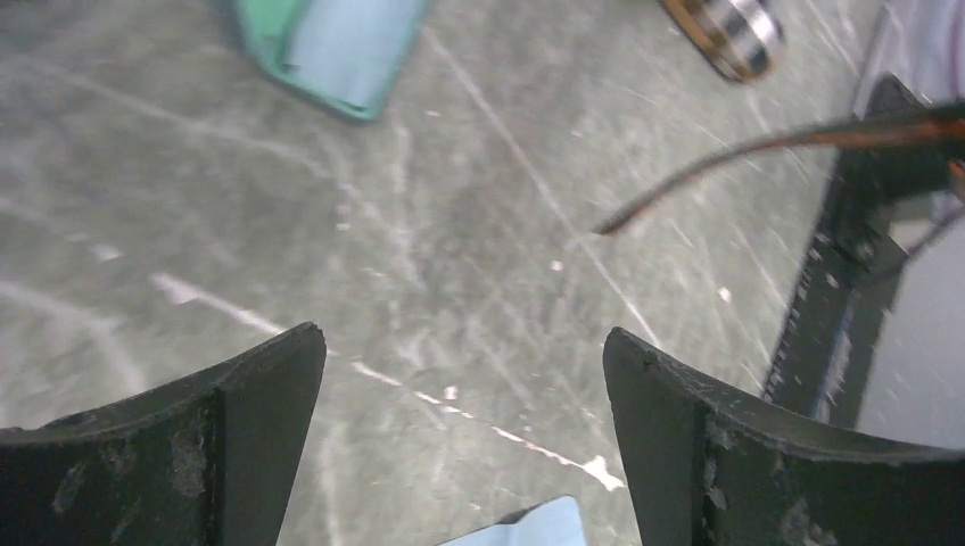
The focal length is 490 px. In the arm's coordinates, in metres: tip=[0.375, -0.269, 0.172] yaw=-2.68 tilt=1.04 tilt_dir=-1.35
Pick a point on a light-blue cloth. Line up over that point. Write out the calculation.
Light-blue cloth: at (544, 520)
Going straight down, the gripper lands at: (372, 328)
Offset right in the image ≈ 0.119 m
Offset up in the image ≈ -0.127 m
Image right, in the arm's axes = (cos(yaw), sin(yaw)) = (cos(-2.68), sin(-2.68)) = (-0.895, -0.445)
Image up, in the arm's axes = (-sin(yaw), cos(yaw)) = (0.445, -0.895)
Move = offset right × image right + offset up × image up = 0.119 × (-0.895, -0.445) + (-0.127) × (0.445, -0.895) = (-0.163, 0.061) m
New position = tip + move = (0.375, -0.269) + (-0.163, 0.061) = (0.212, -0.208) m
Length of the move = √((-0.163)² + 0.061²) = 0.174 m
Lined up before moving (within 0.02 m)? 0.174 ≥ 0.02, so no
